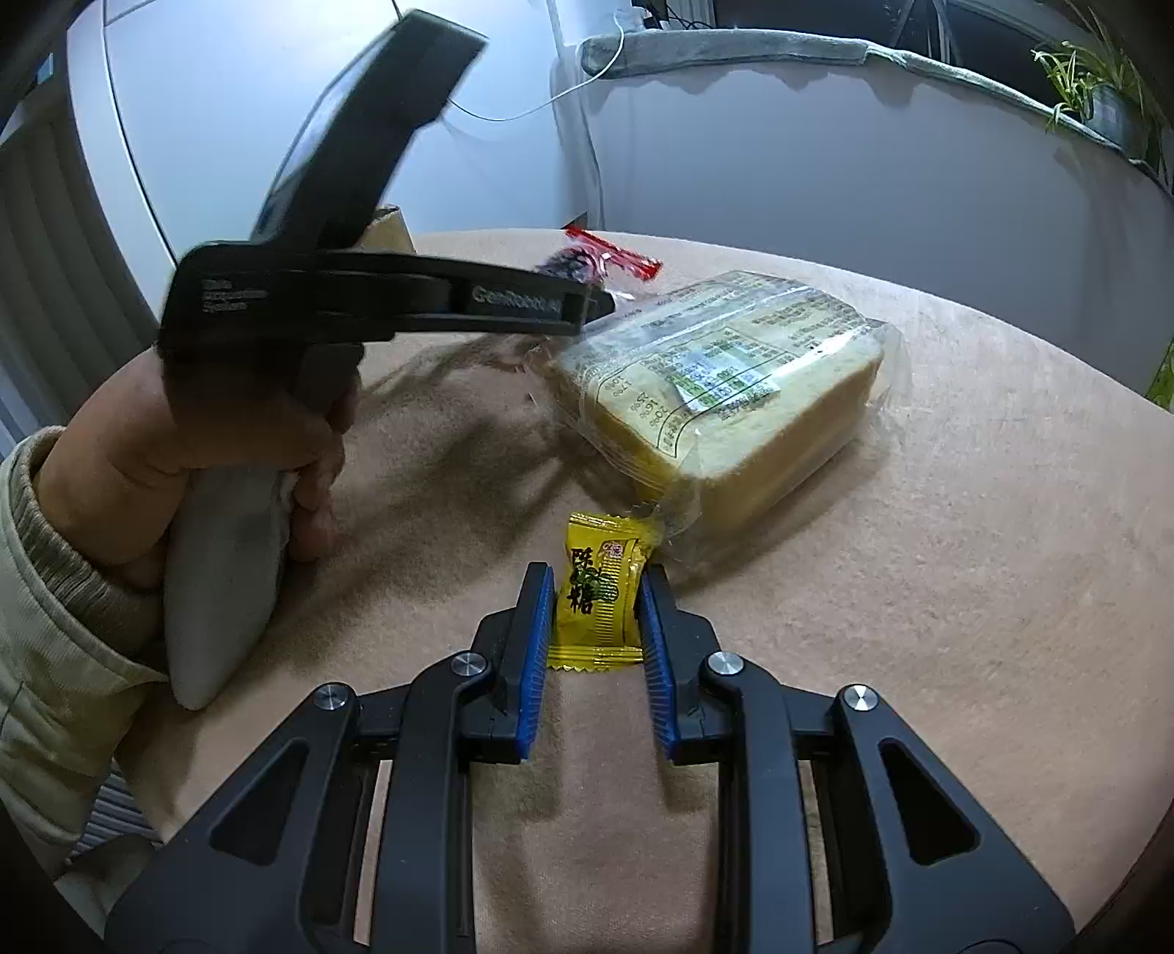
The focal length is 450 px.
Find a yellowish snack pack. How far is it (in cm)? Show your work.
Location: (596, 634)
Edge pixels: (593, 670), (615, 516)
Size in the image = √((615 − 593)² + (670 − 516)²) = 156 px
Real size ≈ 4.3 cm
Depth = focal length × real size ÷ size in the image = 450 × 4.3 ÷ 156 = 12.4 cm
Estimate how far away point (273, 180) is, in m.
0.28
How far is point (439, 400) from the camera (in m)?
0.20
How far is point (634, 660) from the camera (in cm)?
11.3
